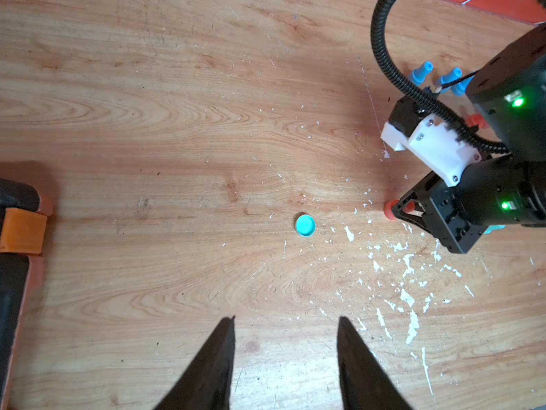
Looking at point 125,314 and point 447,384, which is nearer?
point 125,314

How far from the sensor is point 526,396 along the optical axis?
0.306 metres

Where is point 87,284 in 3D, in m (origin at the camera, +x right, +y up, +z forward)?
(-0.187, -0.075, 0.244)

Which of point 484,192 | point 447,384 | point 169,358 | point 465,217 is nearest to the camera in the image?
point 484,192

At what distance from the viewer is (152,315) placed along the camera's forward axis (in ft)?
0.814

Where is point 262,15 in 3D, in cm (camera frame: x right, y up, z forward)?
(-1.6, 28.9, 36.6)

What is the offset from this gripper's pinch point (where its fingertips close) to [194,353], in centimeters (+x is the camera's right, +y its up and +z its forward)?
(-8.6, -9.7, 15.1)

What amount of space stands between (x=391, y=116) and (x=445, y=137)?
59 mm

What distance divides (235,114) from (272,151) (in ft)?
0.233

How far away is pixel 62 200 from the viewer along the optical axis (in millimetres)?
256

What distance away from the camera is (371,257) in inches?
12.14

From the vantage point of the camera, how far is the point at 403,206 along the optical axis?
28.0 cm

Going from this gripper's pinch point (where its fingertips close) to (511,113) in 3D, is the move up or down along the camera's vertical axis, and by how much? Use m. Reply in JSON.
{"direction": "up", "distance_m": 0.104}

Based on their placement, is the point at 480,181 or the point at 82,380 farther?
the point at 82,380

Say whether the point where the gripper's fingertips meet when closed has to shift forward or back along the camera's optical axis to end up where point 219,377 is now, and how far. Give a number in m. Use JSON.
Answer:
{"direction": "back", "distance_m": 0.017}

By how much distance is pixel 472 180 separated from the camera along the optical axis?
202 mm

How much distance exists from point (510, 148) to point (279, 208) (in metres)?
0.220

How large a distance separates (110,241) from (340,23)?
1.551 feet

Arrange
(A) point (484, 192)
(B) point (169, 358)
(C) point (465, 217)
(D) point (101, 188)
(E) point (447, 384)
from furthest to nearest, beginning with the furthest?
(E) point (447, 384)
(D) point (101, 188)
(B) point (169, 358)
(C) point (465, 217)
(A) point (484, 192)

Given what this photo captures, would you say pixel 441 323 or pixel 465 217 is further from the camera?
pixel 441 323

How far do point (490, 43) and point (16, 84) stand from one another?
82.7 centimetres

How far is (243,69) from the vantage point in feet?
1.102

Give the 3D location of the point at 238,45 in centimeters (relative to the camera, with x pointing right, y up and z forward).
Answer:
(-5.1, 22.5, 34.4)

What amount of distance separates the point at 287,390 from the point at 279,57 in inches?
16.42

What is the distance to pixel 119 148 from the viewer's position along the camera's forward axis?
27.9 cm

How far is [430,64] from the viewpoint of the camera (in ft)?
1.199

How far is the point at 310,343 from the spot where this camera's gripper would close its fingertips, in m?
0.206
